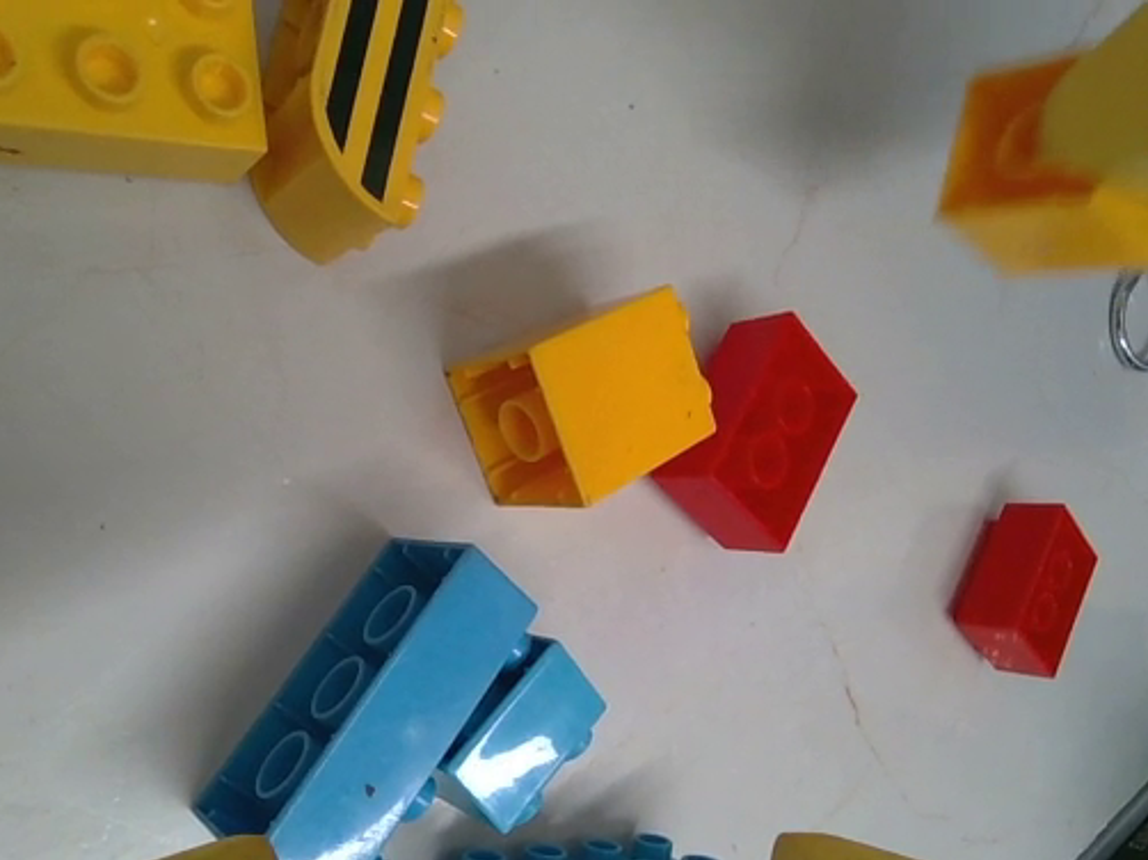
If a spotlight sweeping sideways lit the yellow cube at pixel (1039, 218) first and then the blue brick at pixel (531, 726), which way was it moving, right or left?
left
After a left-right flip of the image, is the blue brick at pixel (531, 726) to the left or right of the yellow cube at pixel (1039, 218)?
right
In a y-up frame laid over the photo, is the y component of the offset vector from the yellow cube at pixel (1039, 218) toward the blue brick at pixel (531, 726) positive or negative?
negative
Looking from the bottom of the picture upward, is the yellow brick at pixel (88, 85) seen later than the blue brick at pixel (531, 726)?
yes
